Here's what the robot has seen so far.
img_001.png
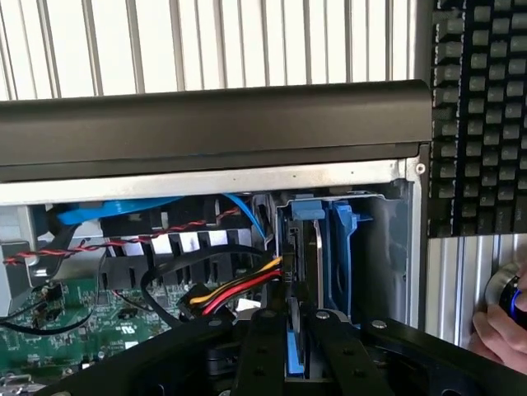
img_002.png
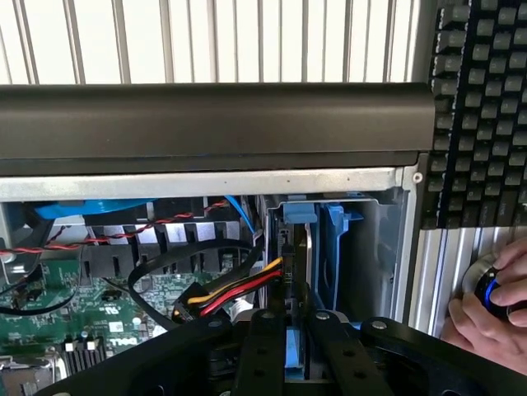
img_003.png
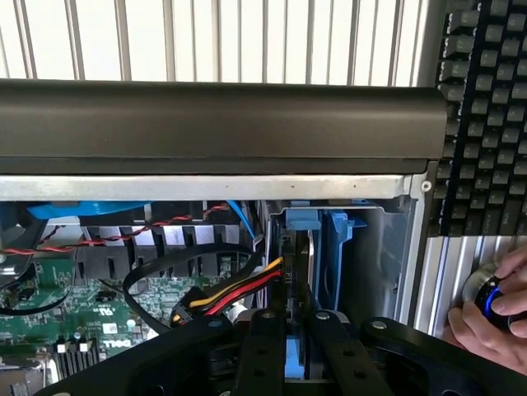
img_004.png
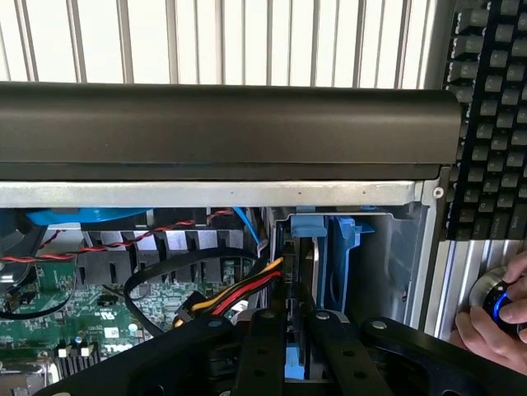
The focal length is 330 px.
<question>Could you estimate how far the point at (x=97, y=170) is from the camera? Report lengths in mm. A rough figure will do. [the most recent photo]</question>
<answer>128 millimeters.</answer>
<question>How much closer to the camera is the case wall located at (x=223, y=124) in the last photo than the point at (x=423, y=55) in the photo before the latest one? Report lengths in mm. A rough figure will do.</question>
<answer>169 millimeters.</answer>
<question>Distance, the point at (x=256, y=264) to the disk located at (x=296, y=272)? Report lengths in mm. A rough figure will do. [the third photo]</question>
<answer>27 millimeters.</answer>
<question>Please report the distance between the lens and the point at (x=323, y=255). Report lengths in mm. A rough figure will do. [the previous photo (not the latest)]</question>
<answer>214 millimeters.</answer>
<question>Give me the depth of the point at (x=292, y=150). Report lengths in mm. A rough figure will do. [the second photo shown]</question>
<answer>143 millimeters.</answer>
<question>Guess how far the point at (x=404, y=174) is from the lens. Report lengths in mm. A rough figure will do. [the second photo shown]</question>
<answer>151 millimeters.</answer>
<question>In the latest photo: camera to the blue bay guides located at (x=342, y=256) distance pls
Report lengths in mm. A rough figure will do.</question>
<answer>192 millimeters.</answer>
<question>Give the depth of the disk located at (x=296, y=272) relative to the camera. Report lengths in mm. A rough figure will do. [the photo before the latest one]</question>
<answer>172 millimeters.</answer>
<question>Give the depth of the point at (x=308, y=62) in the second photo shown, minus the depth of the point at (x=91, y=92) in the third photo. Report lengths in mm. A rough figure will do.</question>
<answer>173 millimeters.</answer>
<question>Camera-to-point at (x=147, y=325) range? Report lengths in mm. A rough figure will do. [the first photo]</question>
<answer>326 millimeters.</answer>
